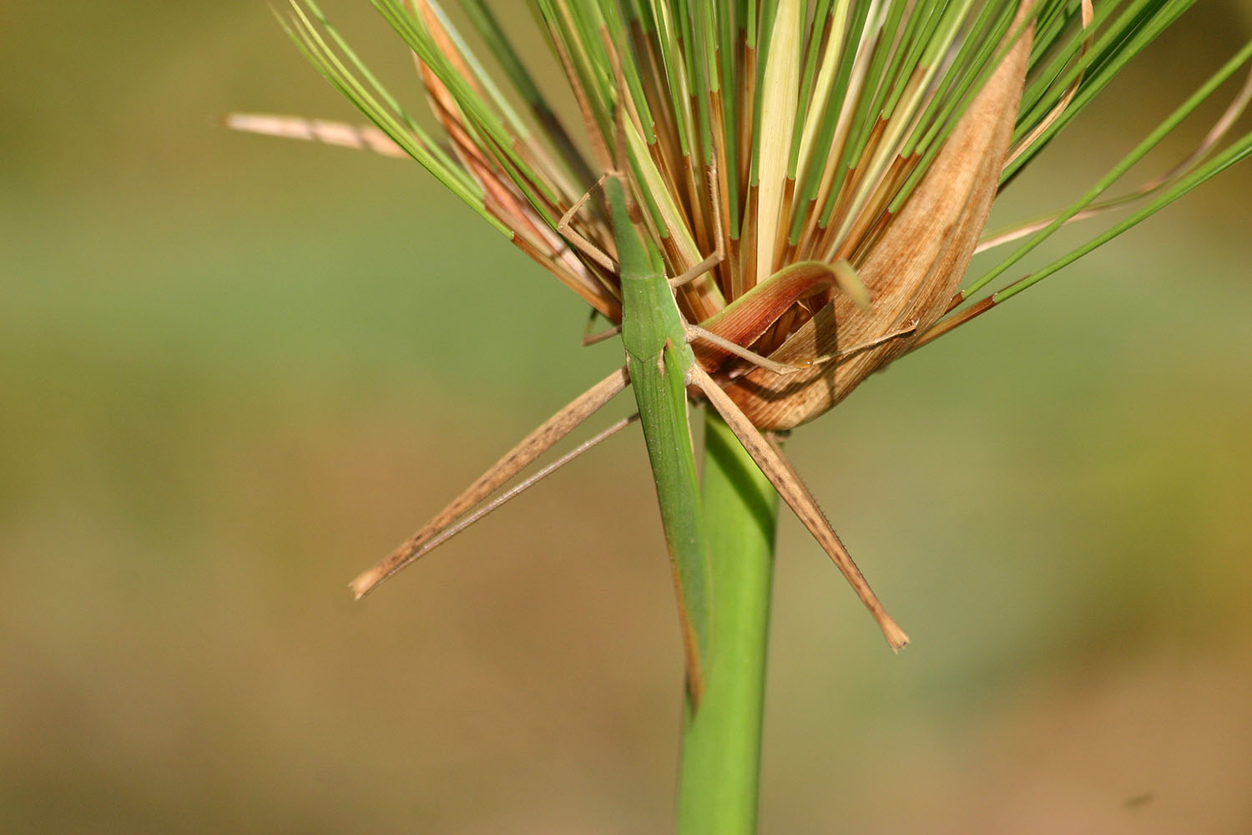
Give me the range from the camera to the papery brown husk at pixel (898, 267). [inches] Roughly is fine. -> approximately 5 in
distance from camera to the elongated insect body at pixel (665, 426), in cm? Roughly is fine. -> approximately 14 cm
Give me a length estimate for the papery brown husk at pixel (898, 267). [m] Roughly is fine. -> approximately 0.05 m
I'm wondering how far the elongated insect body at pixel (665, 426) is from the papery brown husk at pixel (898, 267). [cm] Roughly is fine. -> approximately 3 cm
